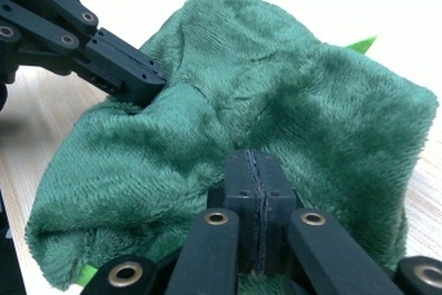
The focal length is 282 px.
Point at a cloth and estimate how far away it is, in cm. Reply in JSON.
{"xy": [274, 83], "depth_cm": 12.4}
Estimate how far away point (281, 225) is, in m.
0.08
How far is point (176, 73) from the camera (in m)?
0.15
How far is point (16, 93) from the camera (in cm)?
24.7
